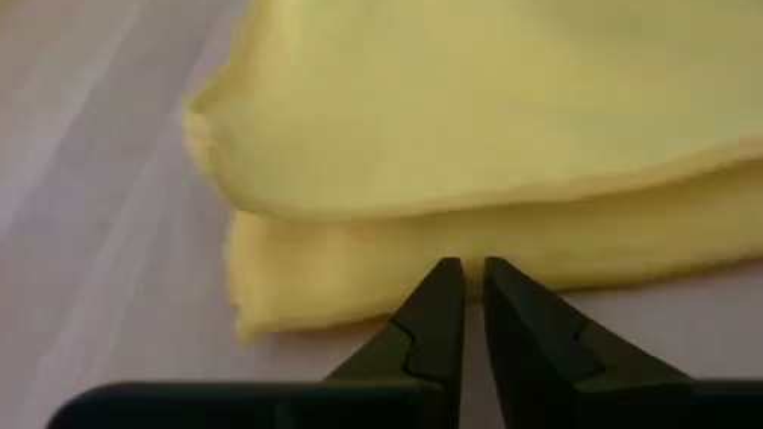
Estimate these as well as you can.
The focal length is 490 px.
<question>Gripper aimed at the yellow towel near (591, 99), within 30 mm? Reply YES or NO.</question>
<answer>NO</answer>
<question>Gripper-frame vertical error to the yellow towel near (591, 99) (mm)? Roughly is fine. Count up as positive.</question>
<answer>36</answer>
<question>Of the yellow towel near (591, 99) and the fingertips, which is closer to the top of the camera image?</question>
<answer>the yellow towel near (591, 99)</answer>
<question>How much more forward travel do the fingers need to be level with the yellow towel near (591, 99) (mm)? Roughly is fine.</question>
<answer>30</answer>
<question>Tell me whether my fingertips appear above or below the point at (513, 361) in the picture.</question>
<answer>above</answer>
